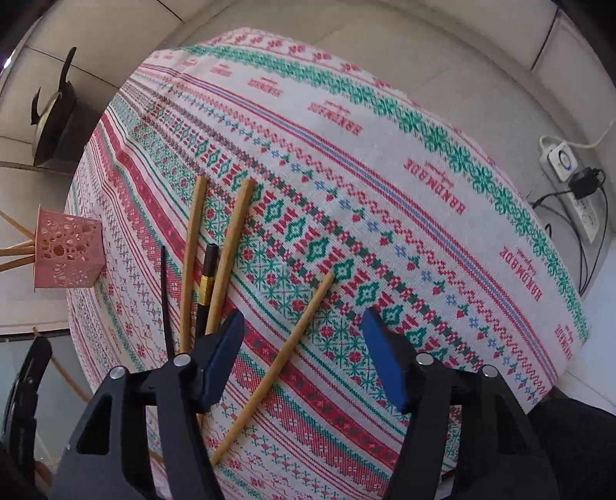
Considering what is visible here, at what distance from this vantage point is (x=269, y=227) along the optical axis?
14.2 cm

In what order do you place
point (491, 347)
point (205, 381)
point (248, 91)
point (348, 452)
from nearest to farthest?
point (205, 381) < point (491, 347) < point (348, 452) < point (248, 91)

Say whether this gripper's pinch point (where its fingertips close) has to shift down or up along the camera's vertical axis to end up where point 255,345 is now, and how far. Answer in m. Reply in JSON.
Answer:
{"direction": "down", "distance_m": 0.021}

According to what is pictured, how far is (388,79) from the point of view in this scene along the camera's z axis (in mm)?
123

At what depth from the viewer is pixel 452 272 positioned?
10.6 cm

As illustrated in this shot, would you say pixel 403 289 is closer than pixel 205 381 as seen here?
No

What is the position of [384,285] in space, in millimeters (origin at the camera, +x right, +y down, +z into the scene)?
(41, 16, 118)

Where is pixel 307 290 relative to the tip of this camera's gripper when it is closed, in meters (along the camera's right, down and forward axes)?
(0.001, -0.017, 0.001)

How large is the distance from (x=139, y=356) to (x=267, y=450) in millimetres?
159

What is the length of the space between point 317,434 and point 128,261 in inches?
9.05

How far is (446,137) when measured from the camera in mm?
105

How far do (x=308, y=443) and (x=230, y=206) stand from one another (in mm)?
174

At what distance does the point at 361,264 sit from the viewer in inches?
4.80

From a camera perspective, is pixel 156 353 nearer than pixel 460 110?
No

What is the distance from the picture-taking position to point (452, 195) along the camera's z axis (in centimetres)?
10.6

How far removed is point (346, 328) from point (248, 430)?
0.117 m

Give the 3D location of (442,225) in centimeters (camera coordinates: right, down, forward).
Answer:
(7.2, -1.5, 10.8)

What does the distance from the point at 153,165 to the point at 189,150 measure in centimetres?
5.4

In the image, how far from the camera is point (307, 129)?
134mm

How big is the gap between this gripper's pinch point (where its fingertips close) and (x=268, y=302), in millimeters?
26

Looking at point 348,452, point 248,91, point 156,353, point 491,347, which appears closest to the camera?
point 491,347

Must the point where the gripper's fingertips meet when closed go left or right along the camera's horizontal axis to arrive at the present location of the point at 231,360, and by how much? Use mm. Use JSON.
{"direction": "left", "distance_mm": 33}

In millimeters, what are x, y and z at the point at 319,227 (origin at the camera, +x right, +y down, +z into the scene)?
(9, -14, 130)

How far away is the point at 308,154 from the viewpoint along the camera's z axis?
5.27 inches

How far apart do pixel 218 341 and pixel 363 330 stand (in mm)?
68

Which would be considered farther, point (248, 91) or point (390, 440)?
point (248, 91)

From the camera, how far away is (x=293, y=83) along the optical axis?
0.141 m
